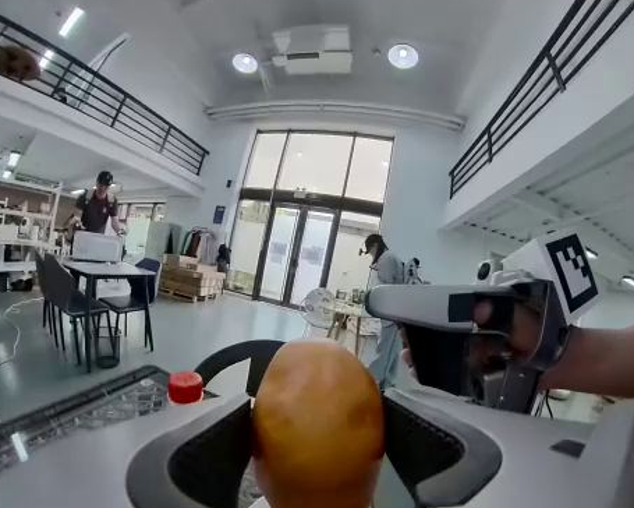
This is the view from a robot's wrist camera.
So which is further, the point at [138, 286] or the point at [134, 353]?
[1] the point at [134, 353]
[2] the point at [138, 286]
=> 2
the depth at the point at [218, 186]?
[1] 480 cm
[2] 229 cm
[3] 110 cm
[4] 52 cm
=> 1
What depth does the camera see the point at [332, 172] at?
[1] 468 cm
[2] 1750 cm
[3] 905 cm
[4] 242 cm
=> 1
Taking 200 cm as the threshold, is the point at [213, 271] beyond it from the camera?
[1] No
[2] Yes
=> 2
